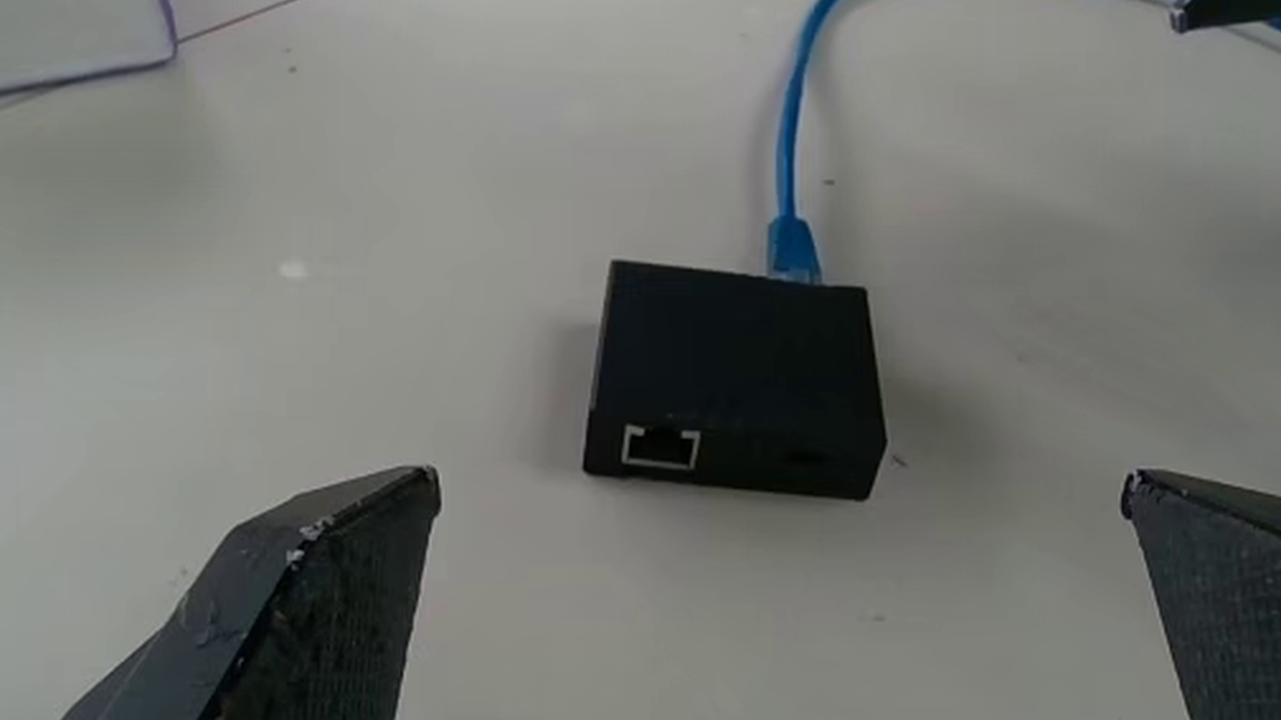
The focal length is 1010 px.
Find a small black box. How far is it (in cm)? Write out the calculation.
Pixel: (736, 376)
Edge pixels: (597, 367), (880, 396)
Apparent span = √((880 - 597)² + (396 - 367)²) = 284 px
True span ≈ 5.4 cm
Depth = focal length × true span / apparent span = 1010 × 5.4 / 284 = 19.2 cm
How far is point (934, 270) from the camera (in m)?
0.24
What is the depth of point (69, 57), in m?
0.26
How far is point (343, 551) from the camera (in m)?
0.08
